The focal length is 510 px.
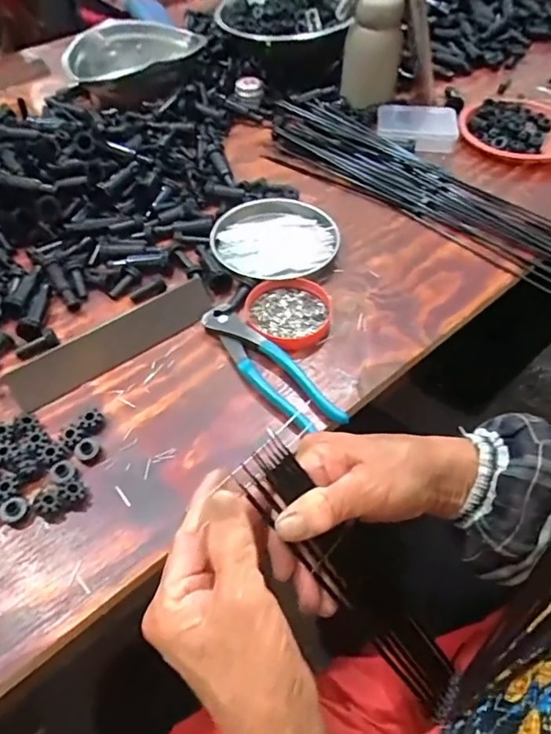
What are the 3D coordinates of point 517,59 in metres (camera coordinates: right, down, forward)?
(0.398, -0.507, 0.832)

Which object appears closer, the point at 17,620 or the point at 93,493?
the point at 17,620

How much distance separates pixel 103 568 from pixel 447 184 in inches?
21.34

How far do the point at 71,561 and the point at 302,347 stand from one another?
9.87 inches

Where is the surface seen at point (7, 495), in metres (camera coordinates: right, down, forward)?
(-0.195, 0.094, 0.368)

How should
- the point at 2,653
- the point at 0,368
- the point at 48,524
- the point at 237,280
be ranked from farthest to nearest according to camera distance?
the point at 237,280 > the point at 0,368 > the point at 48,524 > the point at 2,653

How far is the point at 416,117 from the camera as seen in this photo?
2.281ft

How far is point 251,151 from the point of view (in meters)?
0.71

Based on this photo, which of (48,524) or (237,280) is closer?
(48,524)

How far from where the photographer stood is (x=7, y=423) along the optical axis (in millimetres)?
407

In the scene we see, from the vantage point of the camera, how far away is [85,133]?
0.59m

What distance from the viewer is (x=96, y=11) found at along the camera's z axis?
5.677ft

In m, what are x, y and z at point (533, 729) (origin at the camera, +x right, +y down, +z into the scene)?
(0.104, 0.147, 0.205)

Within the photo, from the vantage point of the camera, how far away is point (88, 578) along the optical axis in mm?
345

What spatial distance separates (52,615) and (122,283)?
306 millimetres

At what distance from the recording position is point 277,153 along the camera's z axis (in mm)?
681

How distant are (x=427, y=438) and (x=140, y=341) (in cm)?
27.5

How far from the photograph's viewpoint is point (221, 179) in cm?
62.6

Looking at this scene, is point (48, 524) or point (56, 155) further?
point (56, 155)

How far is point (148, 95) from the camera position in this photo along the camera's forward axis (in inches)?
29.55

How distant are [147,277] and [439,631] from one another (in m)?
0.47

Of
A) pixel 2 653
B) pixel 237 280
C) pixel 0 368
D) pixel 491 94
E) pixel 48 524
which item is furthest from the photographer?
pixel 491 94

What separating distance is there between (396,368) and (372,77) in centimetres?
54.0
